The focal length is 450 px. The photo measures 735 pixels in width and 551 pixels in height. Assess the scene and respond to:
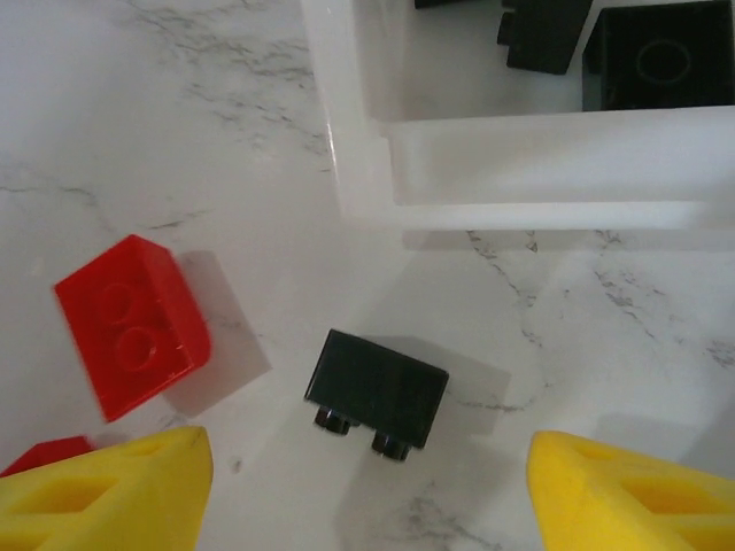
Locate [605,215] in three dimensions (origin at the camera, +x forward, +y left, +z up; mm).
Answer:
(108, -57, 15)

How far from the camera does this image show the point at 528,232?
5.53 inches

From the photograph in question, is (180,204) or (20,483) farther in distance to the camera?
(180,204)

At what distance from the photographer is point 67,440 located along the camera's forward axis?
141mm

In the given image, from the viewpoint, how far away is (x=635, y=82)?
4.65 inches

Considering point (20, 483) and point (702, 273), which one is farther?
point (702, 273)

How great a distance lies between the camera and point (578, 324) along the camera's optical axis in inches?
5.23

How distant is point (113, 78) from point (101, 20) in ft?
0.099

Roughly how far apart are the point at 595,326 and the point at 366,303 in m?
0.069

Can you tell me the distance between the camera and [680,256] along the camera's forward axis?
0.131 metres

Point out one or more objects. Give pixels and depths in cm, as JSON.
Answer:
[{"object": "bin", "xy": [541, 155], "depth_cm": 10.1}, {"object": "marble", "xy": [172, 138], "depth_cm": 17.1}]

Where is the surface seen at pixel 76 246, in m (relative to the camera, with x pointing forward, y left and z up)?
(0.170, 0.110, 0.013)

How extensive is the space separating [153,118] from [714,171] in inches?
7.13

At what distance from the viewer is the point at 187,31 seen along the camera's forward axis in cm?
18.0

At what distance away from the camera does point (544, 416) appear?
0.130 meters

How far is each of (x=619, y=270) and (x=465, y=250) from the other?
0.045 metres

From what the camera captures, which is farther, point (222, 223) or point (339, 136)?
point (222, 223)

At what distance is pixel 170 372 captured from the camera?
0.423 feet
